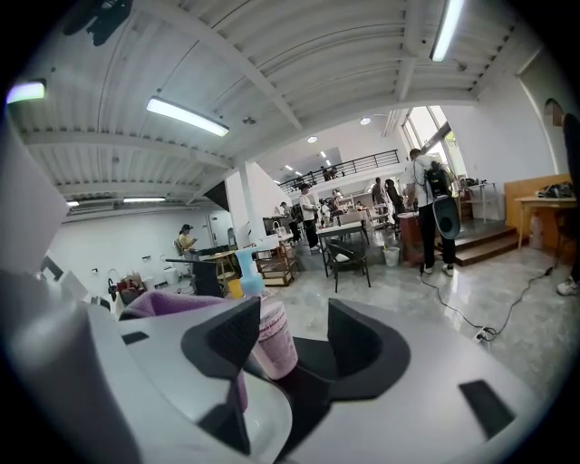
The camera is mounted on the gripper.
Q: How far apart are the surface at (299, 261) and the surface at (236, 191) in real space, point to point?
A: 273 cm.
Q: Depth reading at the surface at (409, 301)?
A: 103 cm.
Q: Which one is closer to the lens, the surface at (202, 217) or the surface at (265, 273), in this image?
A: The surface at (265, 273).
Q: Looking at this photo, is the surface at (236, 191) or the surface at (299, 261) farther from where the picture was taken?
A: The surface at (236, 191).
